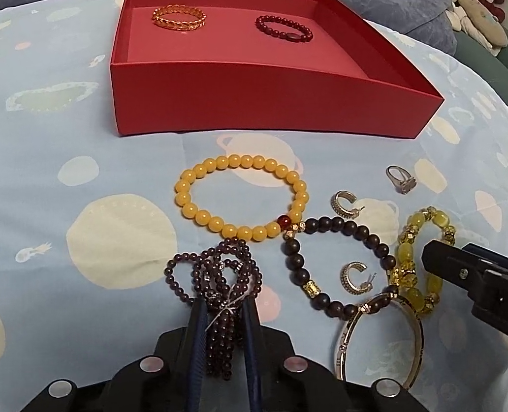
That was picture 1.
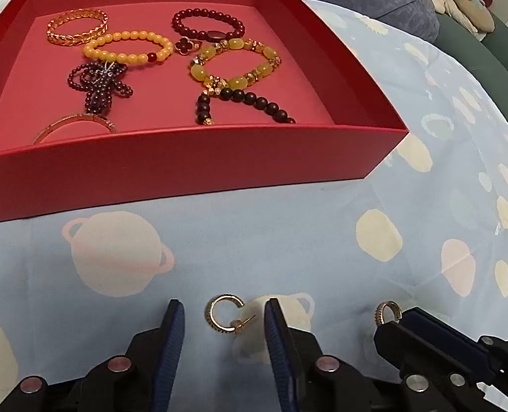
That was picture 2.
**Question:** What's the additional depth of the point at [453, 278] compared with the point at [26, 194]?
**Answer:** By about 76 millimeters.

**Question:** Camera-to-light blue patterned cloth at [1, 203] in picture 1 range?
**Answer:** Maybe 124 millimeters.

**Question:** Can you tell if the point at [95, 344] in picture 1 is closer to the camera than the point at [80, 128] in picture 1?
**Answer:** Yes

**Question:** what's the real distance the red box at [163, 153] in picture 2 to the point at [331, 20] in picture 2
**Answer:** Around 348 millimeters, point to point.

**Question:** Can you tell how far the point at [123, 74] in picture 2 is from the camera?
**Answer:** Around 183 millimeters.

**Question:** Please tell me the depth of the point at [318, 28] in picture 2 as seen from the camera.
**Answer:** The depth is 206 millimeters.

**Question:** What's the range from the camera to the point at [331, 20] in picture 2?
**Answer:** 338 millimeters from the camera.

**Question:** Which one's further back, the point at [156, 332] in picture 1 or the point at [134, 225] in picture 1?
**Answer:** Looks like the point at [134, 225] in picture 1.

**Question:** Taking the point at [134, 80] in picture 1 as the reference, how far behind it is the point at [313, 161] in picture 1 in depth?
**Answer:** Approximately 54 millimeters.

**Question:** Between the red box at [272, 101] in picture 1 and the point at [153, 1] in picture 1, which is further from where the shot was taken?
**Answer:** The point at [153, 1] in picture 1.

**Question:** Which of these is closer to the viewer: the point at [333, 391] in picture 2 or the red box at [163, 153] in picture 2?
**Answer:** It looks like the point at [333, 391] in picture 2 is nearer.

